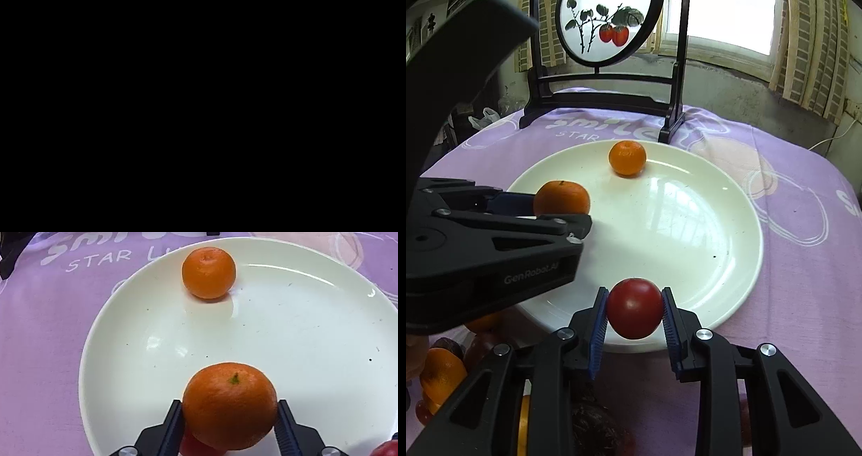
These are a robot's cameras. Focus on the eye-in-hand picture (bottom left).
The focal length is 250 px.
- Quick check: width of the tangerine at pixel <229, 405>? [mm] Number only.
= 42
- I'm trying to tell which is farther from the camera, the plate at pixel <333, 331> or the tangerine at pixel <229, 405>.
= plate
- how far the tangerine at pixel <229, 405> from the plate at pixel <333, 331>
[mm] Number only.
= 143
